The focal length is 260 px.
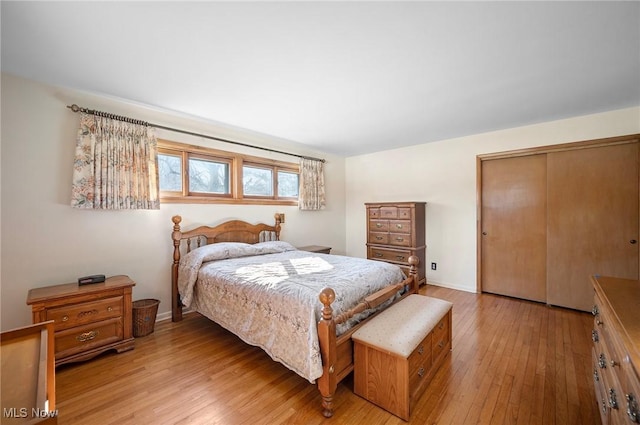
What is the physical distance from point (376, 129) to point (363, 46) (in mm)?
1933

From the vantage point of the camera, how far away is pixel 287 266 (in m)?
2.71

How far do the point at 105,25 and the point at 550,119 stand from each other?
14.9 feet

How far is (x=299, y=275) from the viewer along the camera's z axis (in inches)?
91.5

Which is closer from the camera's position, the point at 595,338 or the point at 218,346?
the point at 595,338

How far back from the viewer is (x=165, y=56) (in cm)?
192

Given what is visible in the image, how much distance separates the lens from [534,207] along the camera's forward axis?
3.54 metres

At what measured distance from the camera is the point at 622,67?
2100 millimetres

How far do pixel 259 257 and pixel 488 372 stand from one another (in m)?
2.45

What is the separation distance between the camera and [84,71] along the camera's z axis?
2129 mm

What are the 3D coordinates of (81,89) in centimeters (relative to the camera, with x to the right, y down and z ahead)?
(-224, -115, 245)

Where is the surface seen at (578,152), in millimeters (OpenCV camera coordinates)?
(3179, -738, 3213)

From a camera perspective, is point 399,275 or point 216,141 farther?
point 216,141

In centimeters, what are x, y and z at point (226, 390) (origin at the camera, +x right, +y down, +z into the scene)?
(-67, 128, 188)

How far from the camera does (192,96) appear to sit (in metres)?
2.59

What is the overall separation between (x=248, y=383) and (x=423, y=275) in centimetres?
337

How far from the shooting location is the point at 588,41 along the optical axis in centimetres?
177

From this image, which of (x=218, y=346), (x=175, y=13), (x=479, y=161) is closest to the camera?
(x=175, y=13)

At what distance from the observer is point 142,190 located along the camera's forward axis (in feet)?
9.11

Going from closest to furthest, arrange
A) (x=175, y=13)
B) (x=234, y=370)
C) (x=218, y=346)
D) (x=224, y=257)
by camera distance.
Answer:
(x=175, y=13) < (x=234, y=370) < (x=218, y=346) < (x=224, y=257)

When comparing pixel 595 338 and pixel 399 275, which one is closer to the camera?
pixel 595 338

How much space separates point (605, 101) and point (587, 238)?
61.3 inches

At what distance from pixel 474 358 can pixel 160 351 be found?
2.78m
